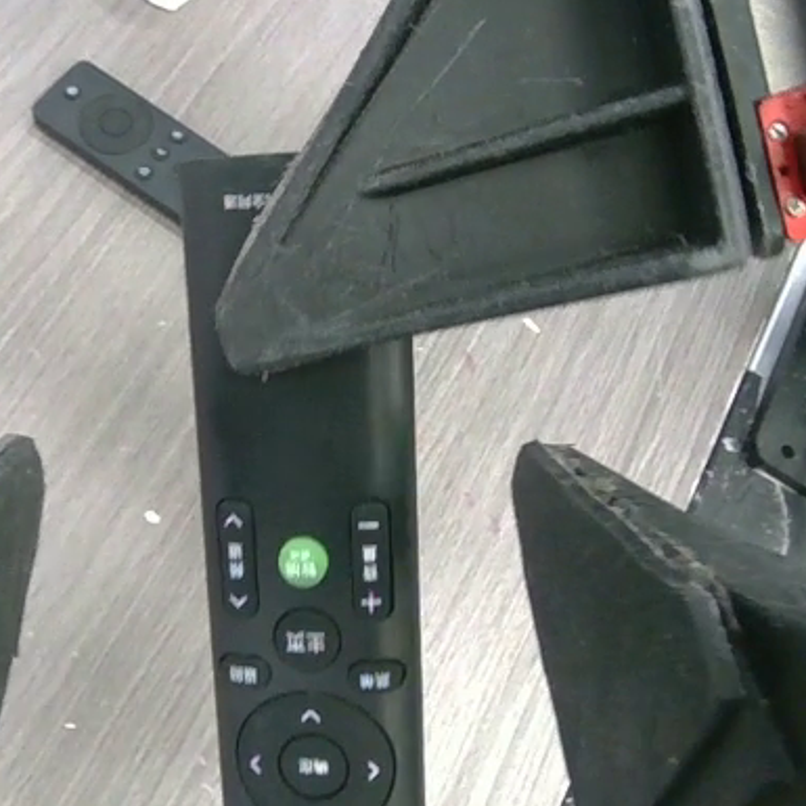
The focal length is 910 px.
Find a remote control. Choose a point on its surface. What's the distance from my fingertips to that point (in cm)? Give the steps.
Where the fingertips would meet: at (292, 461), depth ≈ 14.9 cm
Remote control: at (308, 442), depth ≈ 15.6 cm
Forward = object depth - fingertip depth = 15.6 - 14.9 = 0.7 cm
Right of the fingertips ≈ 0.3 cm
Down from the fingertips ≈ -0.2 cm
Straight-line distance = √(forward² + right² + down²) = √(0.7² + 0.3² + (-0.2)²) = 0.8 cm
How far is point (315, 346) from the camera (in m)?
0.146
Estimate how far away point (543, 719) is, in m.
0.351
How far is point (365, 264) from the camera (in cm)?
14.3
